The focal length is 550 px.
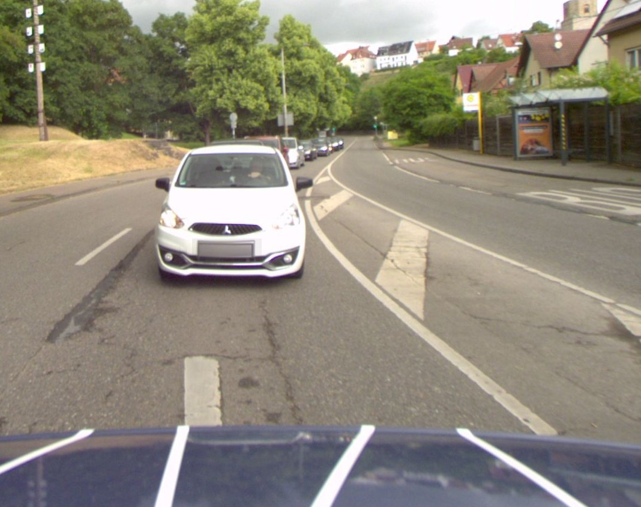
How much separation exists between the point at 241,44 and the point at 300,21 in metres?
19.8

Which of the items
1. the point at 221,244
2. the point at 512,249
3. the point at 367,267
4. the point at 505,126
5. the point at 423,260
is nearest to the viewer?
the point at 221,244

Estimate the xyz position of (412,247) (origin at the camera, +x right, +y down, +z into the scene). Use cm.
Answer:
(120, -13, 857)

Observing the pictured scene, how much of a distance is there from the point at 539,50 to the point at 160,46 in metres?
38.3

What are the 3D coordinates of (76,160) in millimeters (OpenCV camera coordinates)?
(-11223, -4027, 23130)

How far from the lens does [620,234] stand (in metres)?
10.0

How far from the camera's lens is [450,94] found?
50862mm

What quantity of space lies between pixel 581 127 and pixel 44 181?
20.7 m

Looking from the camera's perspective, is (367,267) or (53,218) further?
(53,218)

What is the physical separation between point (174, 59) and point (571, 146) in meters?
45.6

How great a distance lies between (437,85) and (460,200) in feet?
127

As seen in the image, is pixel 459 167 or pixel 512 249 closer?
pixel 512 249

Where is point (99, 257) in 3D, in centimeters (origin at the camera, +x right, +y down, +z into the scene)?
(-326, 12, 766)

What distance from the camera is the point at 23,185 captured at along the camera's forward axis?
51.9 feet

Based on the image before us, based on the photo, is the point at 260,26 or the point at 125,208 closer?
the point at 125,208

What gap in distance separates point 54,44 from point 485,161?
36127mm

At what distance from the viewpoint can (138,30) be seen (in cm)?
5579

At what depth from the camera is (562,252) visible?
28.0 feet

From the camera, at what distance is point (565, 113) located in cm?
2475

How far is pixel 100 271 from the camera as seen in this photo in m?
6.84

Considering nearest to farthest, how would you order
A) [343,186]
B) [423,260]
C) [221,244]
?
[221,244] < [423,260] < [343,186]

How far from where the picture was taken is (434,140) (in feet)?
160

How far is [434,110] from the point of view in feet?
167
